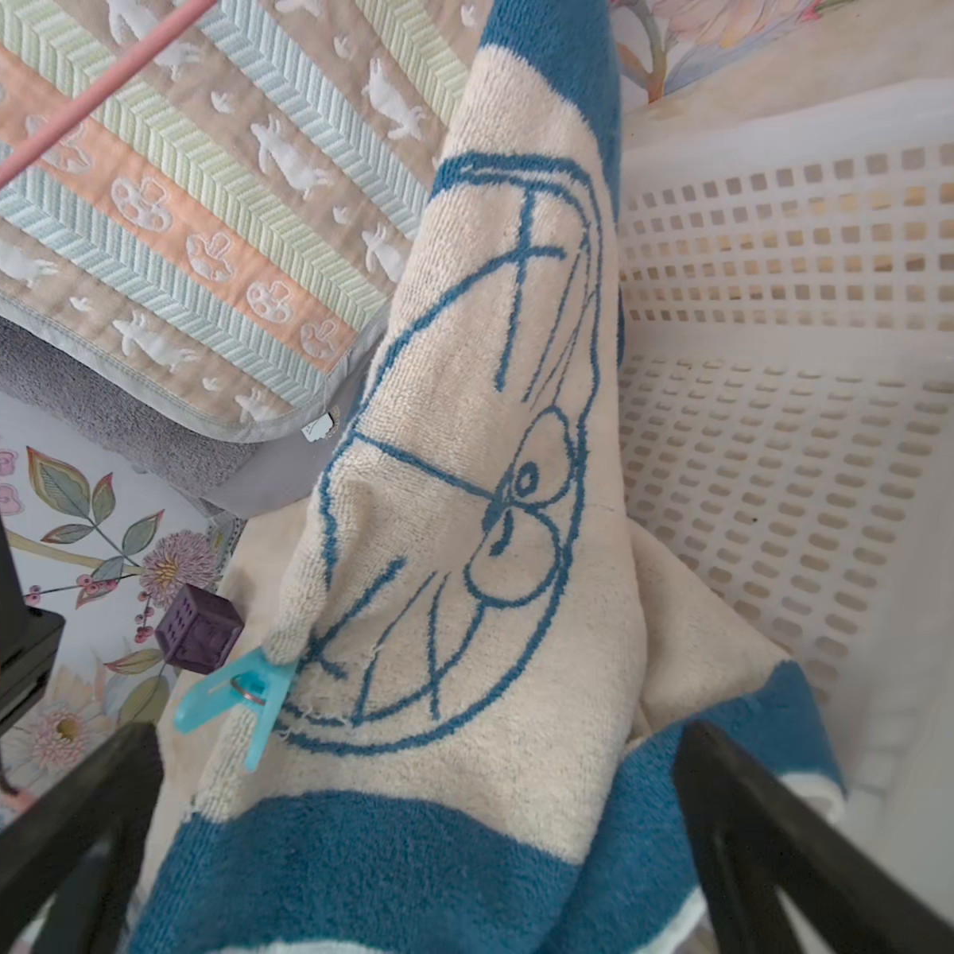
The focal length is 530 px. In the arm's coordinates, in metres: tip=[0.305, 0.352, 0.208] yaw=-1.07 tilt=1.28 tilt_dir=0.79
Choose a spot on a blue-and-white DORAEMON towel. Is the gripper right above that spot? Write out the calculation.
Blue-and-white DORAEMON towel: pixel (505, 644)
Going straight down, the gripper lands at: (757, 862)
Error right in the picture ≈ -0.046 m
Error up in the picture ≈ 0.065 m
Picture right, in the arm's axes = (cos(yaw), sin(yaw)) = (cos(-1.07), sin(-1.07)) = (0.480, -0.877)
Picture up, in the arm's axes = (-sin(yaw), cos(yaw)) = (0.877, 0.480)
Move = error right · picture right + error up · picture up = -0.046 · (0.480, -0.877) + 0.065 · (0.877, 0.480) = (0.035, 0.072) m
Goal = tip + move = (0.305, 0.352) + (0.035, 0.072) = (0.340, 0.424) m
Distance to move = √(0.035² + 0.072²) = 0.080 m
Lined up (within 0.02 m)? 0.080 ≥ 0.02, so no
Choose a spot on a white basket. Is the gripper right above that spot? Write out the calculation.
White basket: pixel (902, 260)
Going straight down, the gripper lands at: (757, 862)
Error right in the picture ≈ 0.137 m
Error up in the picture ≈ 0.178 m
Picture right, in the arm's axes = (cos(yaw), sin(yaw)) = (cos(-1.07), sin(-1.07)) = (0.480, -0.877)
Picture up, in the arm's axes = (-sin(yaw), cos(yaw)) = (0.877, 0.480)
Move = error right · picture right + error up · picture up = 0.137 · (0.480, -0.877) + 0.178 · (0.877, 0.480) = (0.222, -0.035) m
Goal = tip + move = (0.305, 0.352) + (0.222, -0.035) = (0.527, 0.317) m
Distance to move = √(0.222² + (-0.035)²) = 0.225 m
Lined up (within 0.02 m)? 0.225 ≥ 0.02, so no
